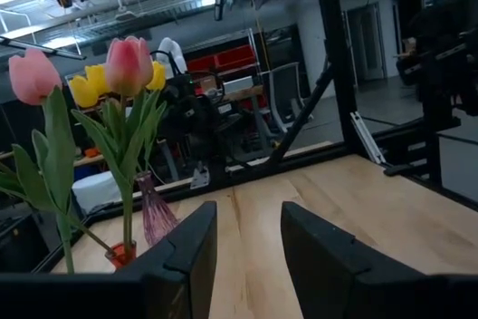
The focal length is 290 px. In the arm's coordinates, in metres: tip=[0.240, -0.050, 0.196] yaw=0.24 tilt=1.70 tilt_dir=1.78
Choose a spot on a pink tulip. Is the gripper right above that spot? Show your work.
Pink tulip: at (33, 75)
Going straight down, the gripper lands: below the picture
Offset right in the picture ≈ -0.138 m
Offset up in the picture ≈ 0.122 m
Picture right, in the arm's axes = (cos(yaw), sin(yaw)) = (cos(0.24), sin(0.24)) = (0.971, 0.238)
Picture up, in the arm's axes = (-sin(yaw), cos(yaw)) = (-0.238, 0.971)
Move = offset right × picture right + offset up × picture up = -0.138 × (0.971, 0.238) + 0.122 × (-0.238, 0.971) = (-0.163, 0.086) m
Target = tip + move = (0.240, -0.050) + (-0.163, 0.086) = (0.077, 0.036) m
Length of the move = √((-0.163)² + 0.086²) = 0.184 m
Lined up (within 0.02 m)? 0.184 ≥ 0.02, so no
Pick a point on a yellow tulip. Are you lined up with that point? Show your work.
Yellow tulip: at (84, 93)
Going straight down, the gripper lands: below the picture
Offset right in the picture ≈ -0.208 m
Offset up in the picture ≈ 0.342 m
Picture right, in the arm's axes = (cos(yaw), sin(yaw)) = (cos(0.24), sin(0.24)) = (0.971, 0.238)
Picture up, in the arm's axes = (-sin(yaw), cos(yaw)) = (-0.238, 0.971)
Move = offset right × picture right + offset up × picture up = -0.208 × (0.971, 0.238) + 0.342 × (-0.238, 0.971) = (-0.283, 0.283) m
Target = tip + move = (0.240, -0.050) + (-0.283, 0.283) = (-0.043, 0.233) m
Length of the move = √((-0.283)² + 0.283²) = 0.400 m
Lined up (within 0.02 m)? 0.400 ≥ 0.02, so no
